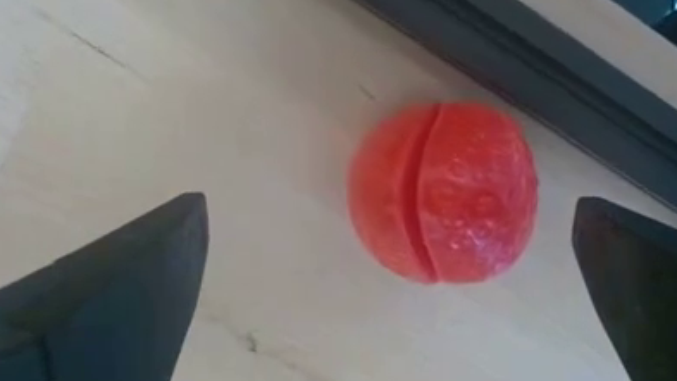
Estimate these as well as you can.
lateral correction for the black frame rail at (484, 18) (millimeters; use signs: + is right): +21
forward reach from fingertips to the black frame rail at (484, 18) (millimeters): 35
